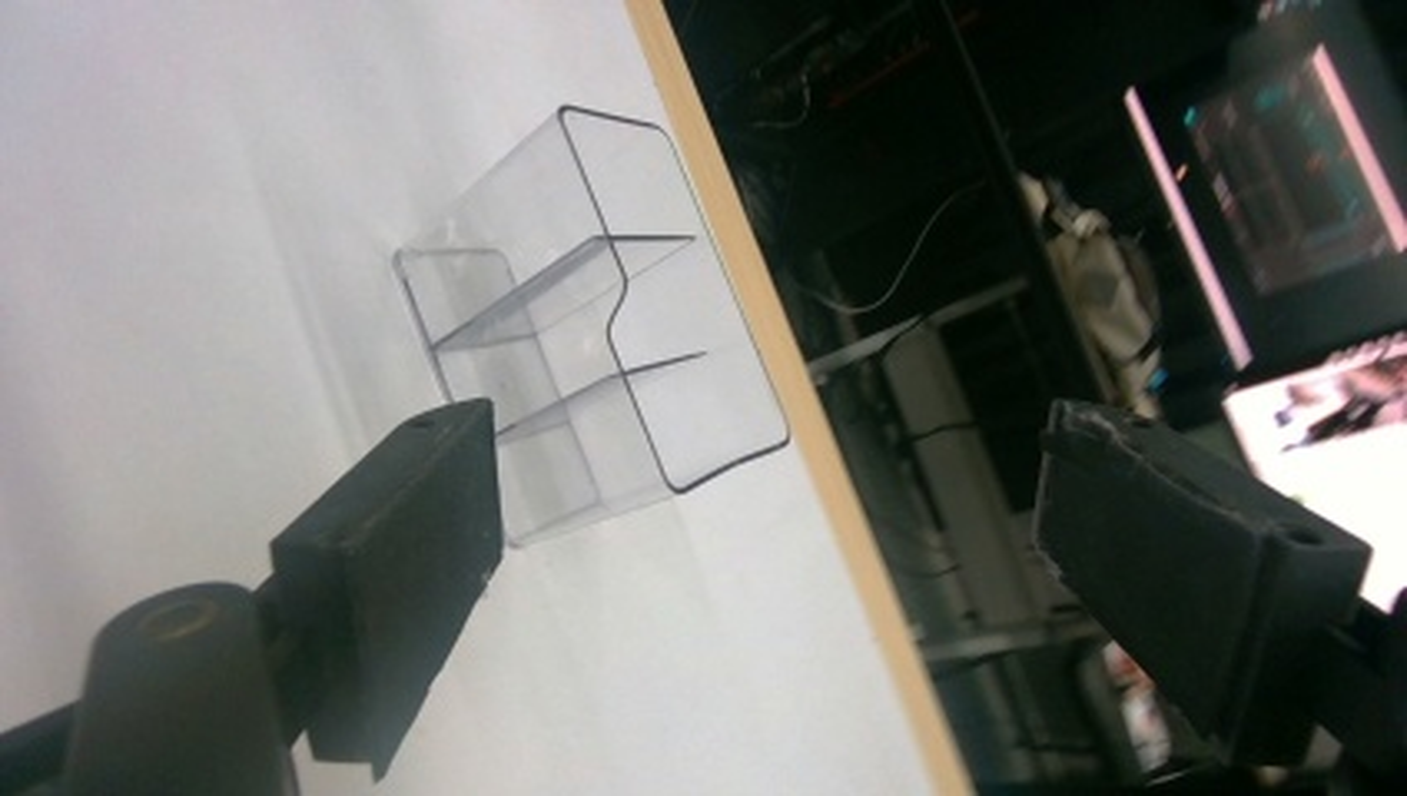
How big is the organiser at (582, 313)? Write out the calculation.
Real size ≈ 12.5 cm
Opposite edges: (509, 153), (653, 503)
Apparent size = sqrt((653 - 509)^2 + (503 - 153)^2) = 378 px
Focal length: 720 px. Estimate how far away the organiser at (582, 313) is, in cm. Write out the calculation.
Distance = focal length * real size / apparent size = 720 * 12.5 / 378 = 23.8 cm
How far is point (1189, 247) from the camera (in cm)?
152.3
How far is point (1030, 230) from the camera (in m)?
1.097
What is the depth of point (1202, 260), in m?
1.522
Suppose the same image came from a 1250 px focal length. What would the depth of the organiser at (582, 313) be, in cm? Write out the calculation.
Distance = focal length * real size / apparent size = 1250 * 12.5 / 378 = 41.3 cm
